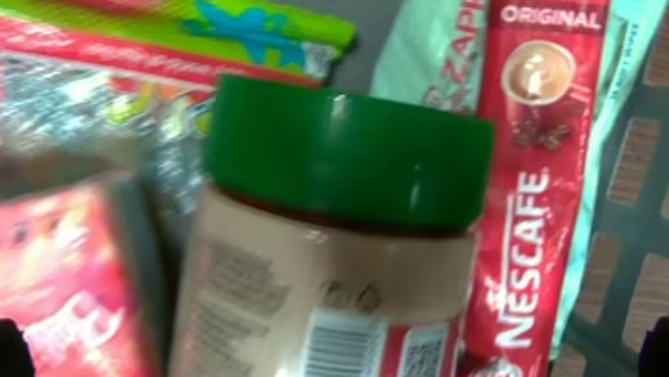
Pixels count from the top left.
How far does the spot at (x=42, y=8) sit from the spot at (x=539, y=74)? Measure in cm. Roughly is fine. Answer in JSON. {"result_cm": 13}
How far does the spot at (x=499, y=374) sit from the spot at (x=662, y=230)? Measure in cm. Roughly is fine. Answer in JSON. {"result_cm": 6}
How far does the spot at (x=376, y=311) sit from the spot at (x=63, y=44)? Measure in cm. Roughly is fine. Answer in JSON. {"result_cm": 11}
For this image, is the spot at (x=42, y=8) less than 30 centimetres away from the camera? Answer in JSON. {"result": true}
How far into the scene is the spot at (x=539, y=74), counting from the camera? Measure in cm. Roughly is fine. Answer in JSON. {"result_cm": 15}
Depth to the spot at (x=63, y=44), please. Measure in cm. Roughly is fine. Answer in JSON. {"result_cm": 16}
